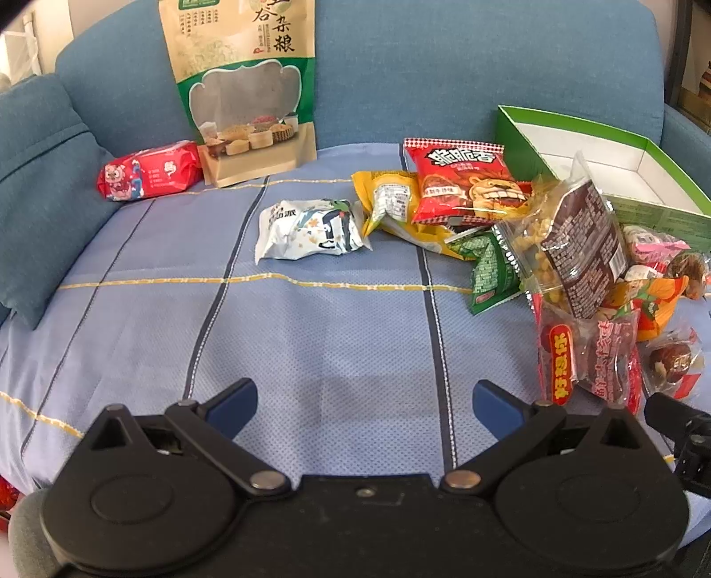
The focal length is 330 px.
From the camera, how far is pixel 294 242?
0.247 m

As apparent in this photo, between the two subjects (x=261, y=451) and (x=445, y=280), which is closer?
(x=261, y=451)

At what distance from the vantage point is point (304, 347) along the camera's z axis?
0.206 metres

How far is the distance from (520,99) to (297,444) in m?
0.457

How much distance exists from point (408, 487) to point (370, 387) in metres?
0.130

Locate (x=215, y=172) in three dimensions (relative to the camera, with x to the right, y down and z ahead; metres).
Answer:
(-0.179, -0.158, 0.342)

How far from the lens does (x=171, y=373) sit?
195mm

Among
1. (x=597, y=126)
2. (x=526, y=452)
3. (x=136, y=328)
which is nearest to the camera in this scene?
(x=526, y=452)

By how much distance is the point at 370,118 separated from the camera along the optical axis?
0.377 meters

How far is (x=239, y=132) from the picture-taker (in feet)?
1.041

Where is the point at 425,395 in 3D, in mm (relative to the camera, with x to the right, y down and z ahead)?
(34, 52, 183)

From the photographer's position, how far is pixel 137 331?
21.9cm

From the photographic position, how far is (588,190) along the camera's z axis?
0.176 meters

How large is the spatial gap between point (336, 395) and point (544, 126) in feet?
1.390

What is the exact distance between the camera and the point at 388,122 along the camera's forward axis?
1.245 ft

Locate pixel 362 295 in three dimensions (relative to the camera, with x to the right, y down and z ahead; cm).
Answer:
(-0.2, -0.7, 23.7)

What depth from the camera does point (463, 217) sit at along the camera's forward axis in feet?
0.710

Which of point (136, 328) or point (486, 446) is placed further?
point (136, 328)

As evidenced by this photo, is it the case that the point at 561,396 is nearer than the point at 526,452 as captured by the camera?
No

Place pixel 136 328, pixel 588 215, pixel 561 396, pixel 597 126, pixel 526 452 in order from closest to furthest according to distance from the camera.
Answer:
pixel 526 452
pixel 561 396
pixel 588 215
pixel 136 328
pixel 597 126

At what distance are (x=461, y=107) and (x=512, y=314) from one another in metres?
0.295

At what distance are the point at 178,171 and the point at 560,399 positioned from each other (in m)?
0.433

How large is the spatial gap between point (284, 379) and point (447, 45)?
41.4 centimetres
